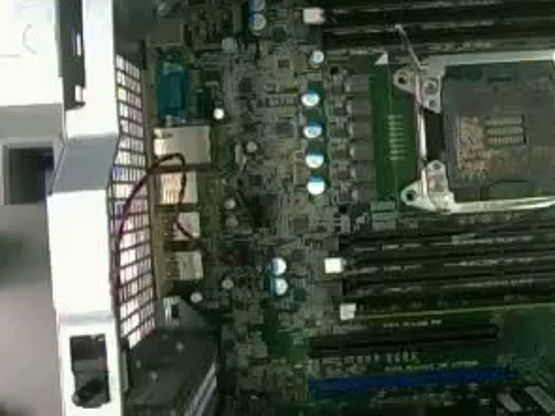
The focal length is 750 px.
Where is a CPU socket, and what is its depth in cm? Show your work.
Pixel: (516, 136)
Edges: (500, 54), (508, 210)
Apparent size = √((508 - 500)² + (210 - 54)²) = 156 px
Actual size ≈ 7.5 cm
Depth = focal length · actual size / apparent size = 750 · 7.5 / 156 = 36.1 cm
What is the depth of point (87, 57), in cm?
22.1
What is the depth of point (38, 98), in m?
0.373
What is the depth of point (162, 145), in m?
0.327
